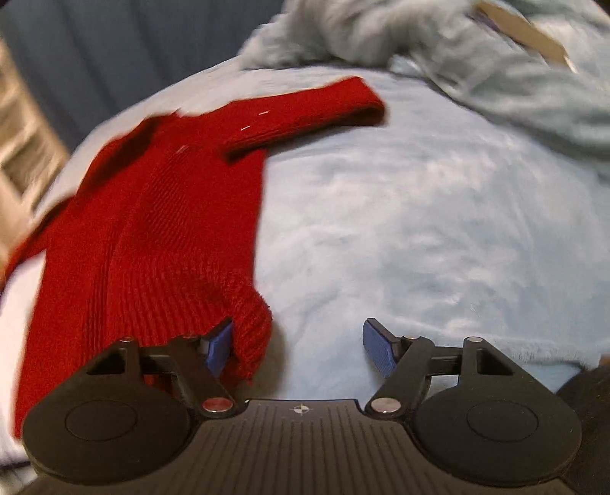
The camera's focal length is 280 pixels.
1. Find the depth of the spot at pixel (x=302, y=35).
Roughly 58.0 cm.
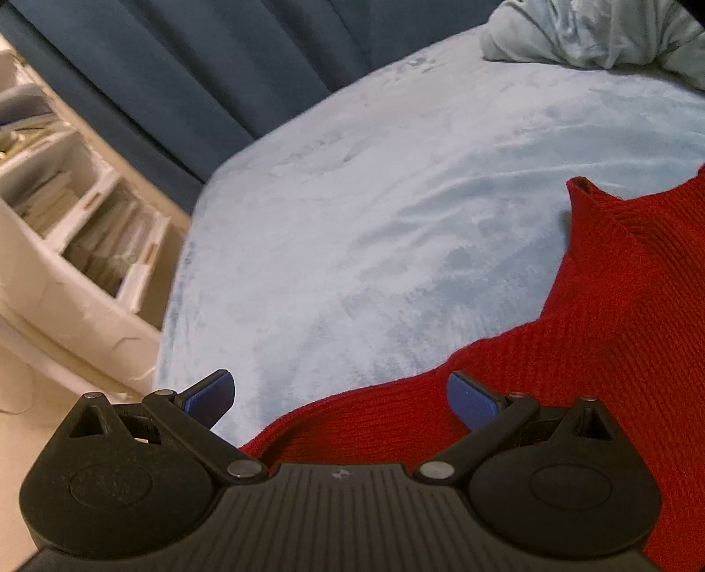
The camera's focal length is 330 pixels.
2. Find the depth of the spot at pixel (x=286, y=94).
Roughly 81.5 cm.
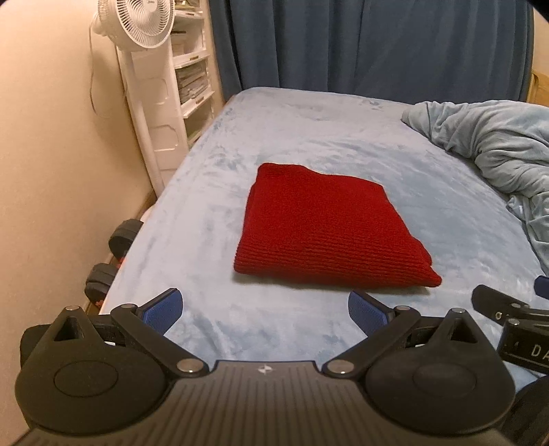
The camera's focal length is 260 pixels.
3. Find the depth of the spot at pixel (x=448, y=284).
Roughly 38.4 cm.
